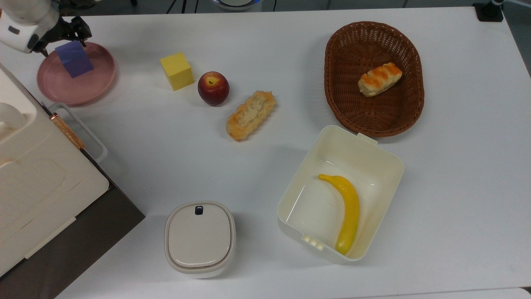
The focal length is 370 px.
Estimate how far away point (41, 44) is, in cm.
83.7
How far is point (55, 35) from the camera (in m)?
0.79
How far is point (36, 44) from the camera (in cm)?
86.0
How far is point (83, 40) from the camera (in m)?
0.90
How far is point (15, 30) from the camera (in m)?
0.71
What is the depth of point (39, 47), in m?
0.85
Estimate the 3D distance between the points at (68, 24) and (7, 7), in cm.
18.9
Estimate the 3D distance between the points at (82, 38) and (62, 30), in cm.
8.0
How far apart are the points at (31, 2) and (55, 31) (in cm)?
12.6
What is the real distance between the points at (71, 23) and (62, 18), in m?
0.03
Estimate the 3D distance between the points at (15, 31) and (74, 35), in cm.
16.3
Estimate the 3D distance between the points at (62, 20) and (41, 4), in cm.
11.5
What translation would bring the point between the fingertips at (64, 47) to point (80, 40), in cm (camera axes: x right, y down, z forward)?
5.2, -1.0, -2.6
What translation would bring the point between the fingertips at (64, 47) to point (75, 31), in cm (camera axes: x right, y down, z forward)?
4.6, -2.8, -3.9
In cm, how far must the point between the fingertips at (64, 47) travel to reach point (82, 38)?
7.2
